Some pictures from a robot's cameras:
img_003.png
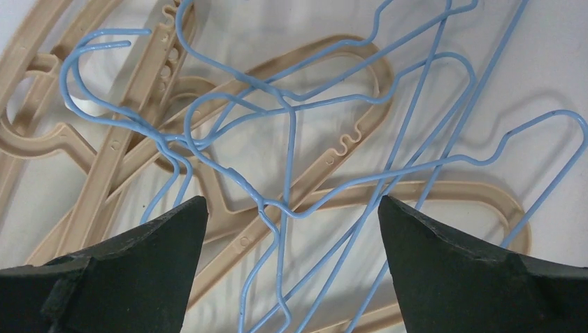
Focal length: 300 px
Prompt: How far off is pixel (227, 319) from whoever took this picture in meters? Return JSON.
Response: {"estimate_m": 0.233}

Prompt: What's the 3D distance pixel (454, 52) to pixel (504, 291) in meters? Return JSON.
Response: {"estimate_m": 0.222}

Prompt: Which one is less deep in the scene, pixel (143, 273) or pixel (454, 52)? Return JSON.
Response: {"estimate": "pixel (143, 273)"}

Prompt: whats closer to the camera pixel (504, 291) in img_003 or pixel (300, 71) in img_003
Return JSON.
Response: {"estimate": "pixel (504, 291) in img_003"}

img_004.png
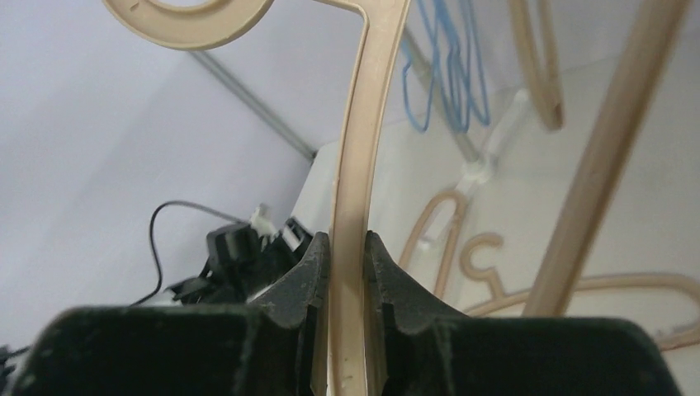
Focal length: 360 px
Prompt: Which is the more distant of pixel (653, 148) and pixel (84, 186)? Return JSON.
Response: {"estimate": "pixel (84, 186)"}

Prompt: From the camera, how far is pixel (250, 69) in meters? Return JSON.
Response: {"estimate_m": 0.937}

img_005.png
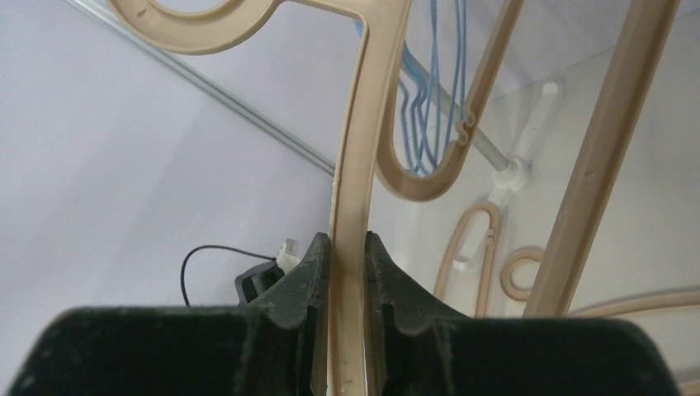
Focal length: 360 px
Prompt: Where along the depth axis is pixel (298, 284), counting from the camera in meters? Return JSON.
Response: {"estimate_m": 0.090}

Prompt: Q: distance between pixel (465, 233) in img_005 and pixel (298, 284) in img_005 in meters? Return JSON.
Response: {"estimate_m": 0.579}

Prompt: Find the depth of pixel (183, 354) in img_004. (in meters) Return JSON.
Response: {"estimate_m": 0.031}

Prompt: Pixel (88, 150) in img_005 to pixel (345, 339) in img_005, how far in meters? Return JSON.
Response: {"estimate_m": 0.857}

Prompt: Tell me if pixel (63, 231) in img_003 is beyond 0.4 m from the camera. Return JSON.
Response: {"estimate": false}

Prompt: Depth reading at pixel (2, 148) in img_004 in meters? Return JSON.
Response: {"estimate_m": 0.642}

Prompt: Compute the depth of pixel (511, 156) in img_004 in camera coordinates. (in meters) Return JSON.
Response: {"estimate_m": 0.642}

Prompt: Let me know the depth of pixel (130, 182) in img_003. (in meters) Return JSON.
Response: {"estimate_m": 0.226}

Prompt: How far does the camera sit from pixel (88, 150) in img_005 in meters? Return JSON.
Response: {"estimate_m": 0.755}

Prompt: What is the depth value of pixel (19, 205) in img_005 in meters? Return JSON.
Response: {"estimate_m": 0.671}

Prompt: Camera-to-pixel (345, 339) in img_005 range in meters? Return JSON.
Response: {"estimate_m": 0.130}

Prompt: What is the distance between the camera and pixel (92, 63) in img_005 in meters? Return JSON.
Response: {"estimate_m": 0.786}

